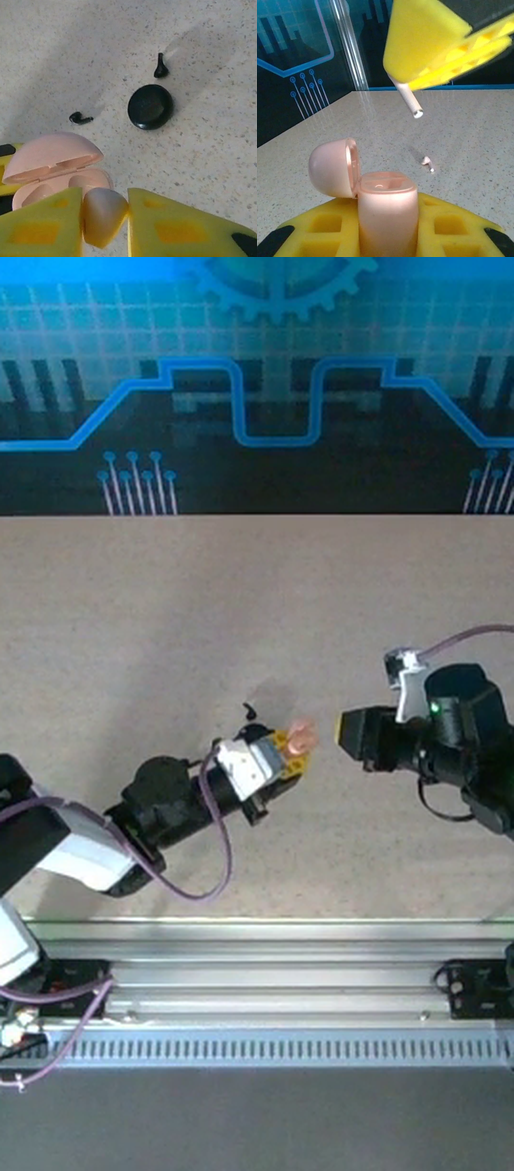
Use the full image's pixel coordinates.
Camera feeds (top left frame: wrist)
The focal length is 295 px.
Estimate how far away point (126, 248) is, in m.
0.277
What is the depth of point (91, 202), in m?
0.080
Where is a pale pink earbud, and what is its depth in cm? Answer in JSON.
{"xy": [103, 215], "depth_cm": 7.7}
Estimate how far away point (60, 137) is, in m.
0.134
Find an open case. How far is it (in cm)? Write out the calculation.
Location: (56, 170)
Edges: (3, 178), (102, 156)
Size in pixels = √((102 − 3)² + (178 − 156)²) = 101 px
True size ≈ 4.6 cm
Depth = focal length × true size / size in pixels = 295 × 4.6 / 101 = 13.4 cm
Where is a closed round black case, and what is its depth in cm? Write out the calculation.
Location: (150, 106)
Edges: (133, 123), (167, 90)
Size in pixels = √((167 − 133)² + (123 − 90)²) = 47 px
True size ≈ 4.8 cm
Depth = focal length × true size / size in pixels = 295 × 4.8 / 47 = 30.1 cm
